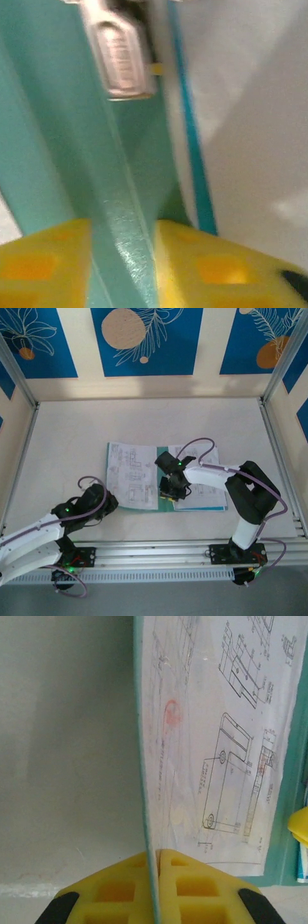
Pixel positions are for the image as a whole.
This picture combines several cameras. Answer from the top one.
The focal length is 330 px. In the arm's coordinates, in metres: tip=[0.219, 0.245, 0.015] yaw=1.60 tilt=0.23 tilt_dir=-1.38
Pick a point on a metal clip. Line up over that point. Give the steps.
Metal clip: pixel (120, 52)
Where the gripper would land: (123, 232)
Gap right in the image ≈ 0.000 m
Gap up in the image ≈ 0.055 m
Image right, in the arm's axes = (cos(yaw), sin(yaw)) = (cos(1.60), sin(1.60)) = (-0.029, 1.000)
Image up, in the arm's axes = (-sin(yaw), cos(yaw)) = (-1.000, -0.029)
Move = gap right * image right + gap up * image up = 0.000 * (-0.029, 1.000) + 0.055 * (-1.000, -0.029) = (-0.055, -0.002) m
Goal = tip + move = (0.219, 0.245) + (-0.055, -0.002) = (0.164, 0.243) m
Distance to move = sqrt((-0.055)^2 + (-0.002)^2) = 0.055 m
Lined up before the move (within 0.02 m)? 0.055 >= 0.02, so no
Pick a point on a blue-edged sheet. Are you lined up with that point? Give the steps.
Blue-edged sheet: pixel (285, 127)
Where the gripper would land: (123, 232)
Gap right in the image ≈ 0.034 m
Gap up in the image ≈ 0.040 m
Image right, in the arm's axes = (cos(yaw), sin(yaw)) = (cos(1.60), sin(1.60)) = (-0.029, 1.000)
Image up, in the arm's axes = (-sin(yaw), cos(yaw)) = (-1.000, -0.029)
Move = gap right * image right + gap up * image up = 0.034 * (-0.029, 1.000) + 0.040 * (-1.000, -0.029) = (-0.041, 0.033) m
Goal = tip + move = (0.219, 0.245) + (-0.041, 0.033) = (0.178, 0.278) m
Distance to move = sqrt((-0.041)^2 + 0.033^2) = 0.053 m
Lined up (within 0.02 m)? 0.053 >= 0.02, so no
